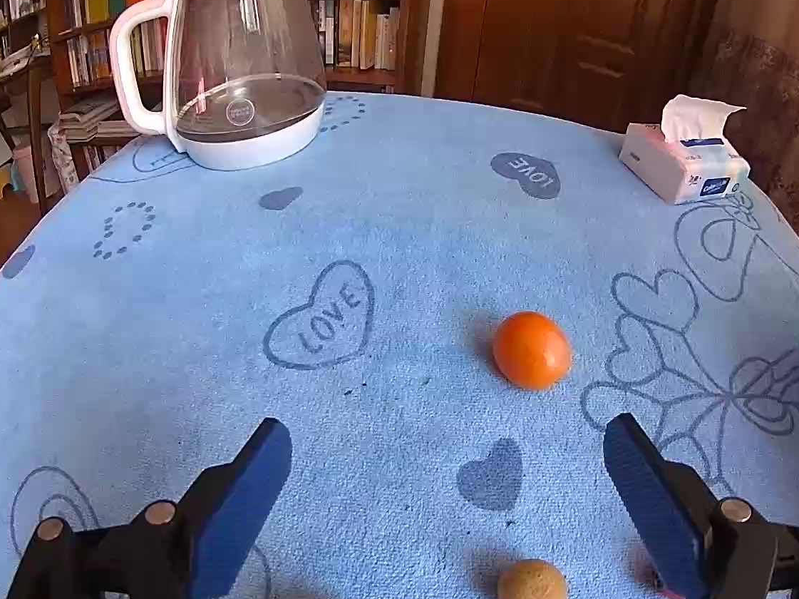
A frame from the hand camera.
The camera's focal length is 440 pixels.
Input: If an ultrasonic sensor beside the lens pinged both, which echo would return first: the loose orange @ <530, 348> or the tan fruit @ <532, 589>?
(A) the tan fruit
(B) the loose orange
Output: (A)
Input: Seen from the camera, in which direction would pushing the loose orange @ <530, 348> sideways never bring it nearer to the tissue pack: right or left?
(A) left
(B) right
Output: (A)
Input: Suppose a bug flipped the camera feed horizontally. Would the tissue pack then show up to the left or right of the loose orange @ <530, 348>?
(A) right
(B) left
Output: (B)
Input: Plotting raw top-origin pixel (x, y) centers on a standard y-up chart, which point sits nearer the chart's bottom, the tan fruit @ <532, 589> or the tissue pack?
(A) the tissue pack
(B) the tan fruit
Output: (A)
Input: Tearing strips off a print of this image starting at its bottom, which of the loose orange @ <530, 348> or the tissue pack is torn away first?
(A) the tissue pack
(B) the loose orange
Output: (B)
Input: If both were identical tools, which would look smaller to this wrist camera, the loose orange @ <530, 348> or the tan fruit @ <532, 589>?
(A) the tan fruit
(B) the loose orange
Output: (B)
